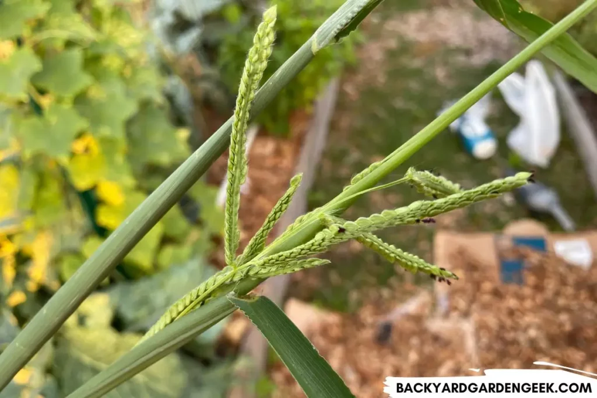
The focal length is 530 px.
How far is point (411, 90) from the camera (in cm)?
213.9
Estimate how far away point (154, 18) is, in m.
1.624
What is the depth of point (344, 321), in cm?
145.3
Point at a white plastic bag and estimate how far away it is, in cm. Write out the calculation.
Location: (532, 114)
Endpoints: (526, 64), (540, 166)
Size in pixels = sqrt((540 - 526)^2 + (166 - 64)^2) = 103 px
Physical size: about 35.0 cm
Depth = focal length * physical size / size in pixels = 530 * 35.0 / 103 = 180.1 cm
